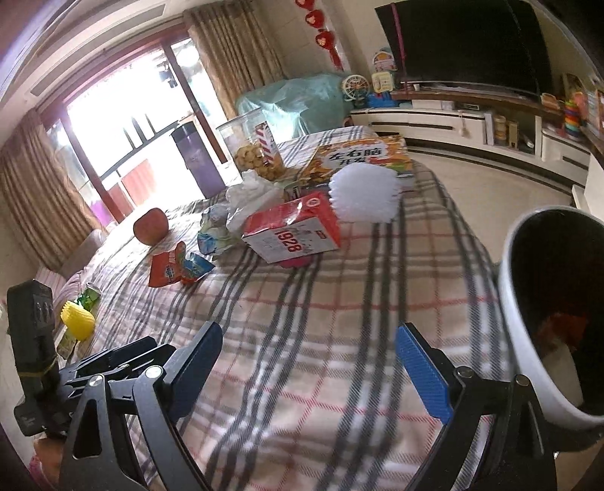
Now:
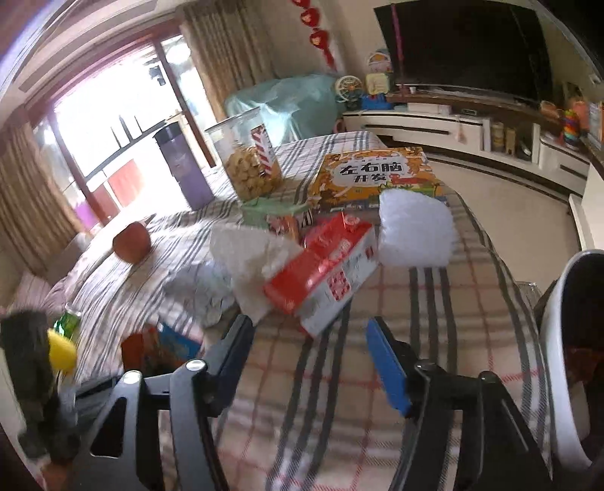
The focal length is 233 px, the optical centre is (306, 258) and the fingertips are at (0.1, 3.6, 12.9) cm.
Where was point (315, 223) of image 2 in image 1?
[302, 196]
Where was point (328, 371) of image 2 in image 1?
[302, 299]
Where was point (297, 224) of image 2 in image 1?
[288, 196]
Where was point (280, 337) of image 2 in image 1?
[269, 277]
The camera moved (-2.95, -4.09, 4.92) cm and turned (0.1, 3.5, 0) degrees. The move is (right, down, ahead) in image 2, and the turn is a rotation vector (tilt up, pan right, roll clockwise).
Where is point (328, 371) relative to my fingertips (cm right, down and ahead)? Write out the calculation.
Same point in image 1: (302, 299)
Lens distortion: too large to triangulate
Estimated depth: about 14.1 cm
Right of the camera: about 1.5 cm
Down from the camera: about 7.4 cm
Offset = (right, down, depth) - fingertips = (1.5, 7.4, 14.1) - (0.1, 3.6, 12.9) = (1.4, 3.8, 1.2) cm
Would closing now pinch that exact spot? no
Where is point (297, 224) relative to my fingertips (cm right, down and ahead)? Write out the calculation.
Same point in image 1: (288, 196)
Lens distortion: small
With the camera's turn undone = (288, 196) rotated by (-0.1, -3.5, 0) degrees = (274, 196)
Parallax in y = 196 - 224 = -28 px
Pixels from centre = 196 - 258 = -62 px
Depth = (focal length * move down - pixels from centre * move ahead) / parallax = (233 * (-4.09) - (-62) * 4.92) / (-28) = (-952.97 - (-305.04)) / (-28) = -647.93 / (-28) = 23.1 cm
Right of the camera = (x - centre x) * depth / focal length = (297 - 306) * 23.1 / 233 = -0.9 cm
Down from the camera = (y - centre y) * depth / focal length = (224 - 258) * 23.1 / 233 = -3.4 cm
Offset = (right, down, depth) - fingertips = (-0.9, -3.4, 23.1) - (0.1, 3.6, 12.9) = (-1.0, -7.0, 10.2) cm
Would closing now pinch that exact spot? no
